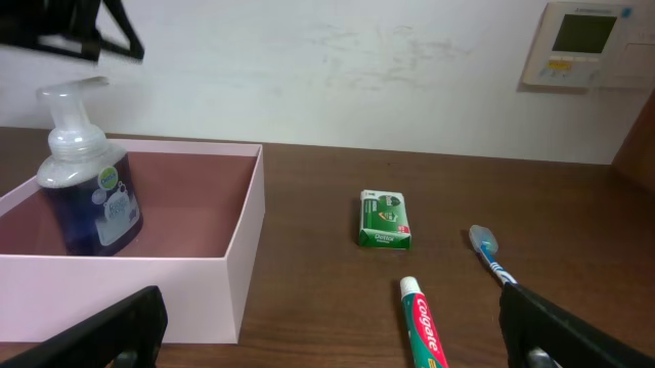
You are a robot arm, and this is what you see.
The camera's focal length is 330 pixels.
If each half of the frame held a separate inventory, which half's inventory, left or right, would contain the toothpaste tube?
right

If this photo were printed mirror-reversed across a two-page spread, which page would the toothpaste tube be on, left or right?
left

